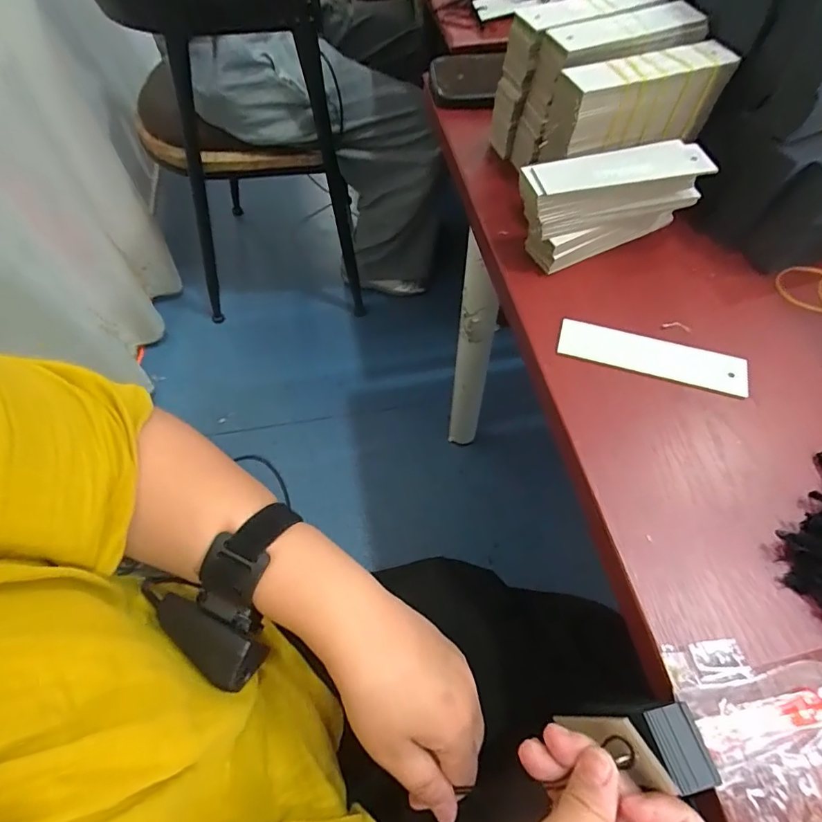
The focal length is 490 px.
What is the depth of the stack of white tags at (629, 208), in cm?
36.6
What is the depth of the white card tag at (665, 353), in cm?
34.0
